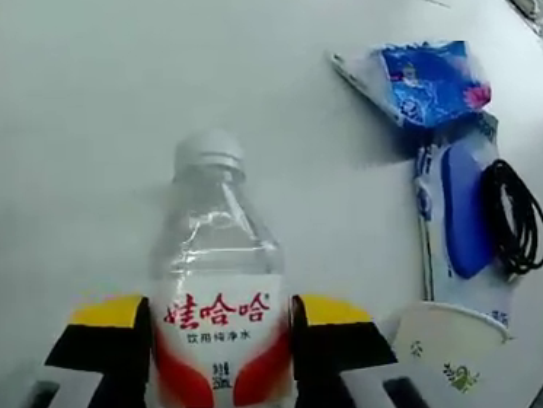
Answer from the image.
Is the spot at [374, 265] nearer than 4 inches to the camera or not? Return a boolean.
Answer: false
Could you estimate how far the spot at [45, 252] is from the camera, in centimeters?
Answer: 13 centimeters
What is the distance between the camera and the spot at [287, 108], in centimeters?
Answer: 21 centimeters
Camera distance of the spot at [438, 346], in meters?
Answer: 0.12 meters
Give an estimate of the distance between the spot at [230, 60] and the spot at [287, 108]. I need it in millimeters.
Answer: 57 millimeters
